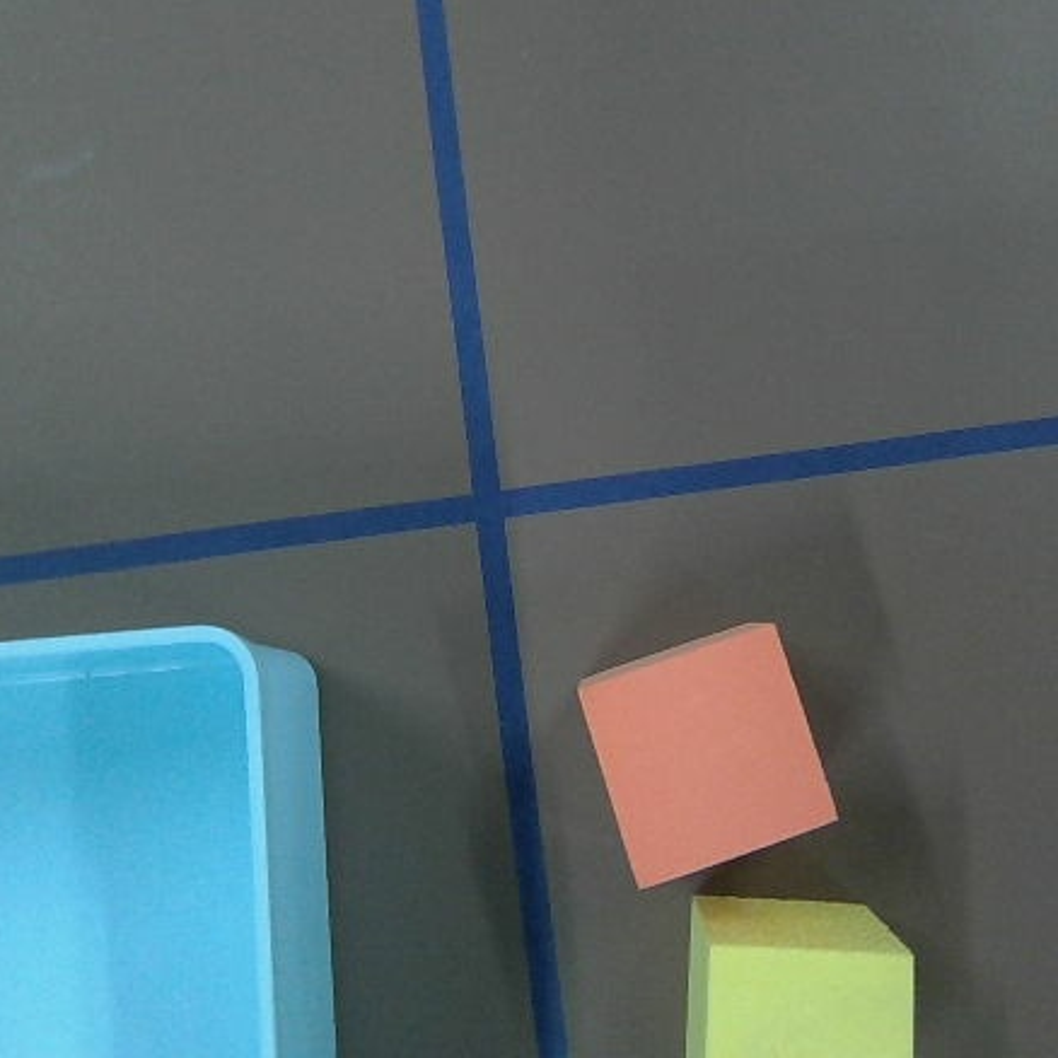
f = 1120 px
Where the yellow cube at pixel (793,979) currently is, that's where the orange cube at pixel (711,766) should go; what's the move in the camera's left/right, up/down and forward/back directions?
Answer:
2.3 cm right; 6.0 cm down; 0.8 cm back.
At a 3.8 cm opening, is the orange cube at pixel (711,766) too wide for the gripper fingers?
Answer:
Yes.
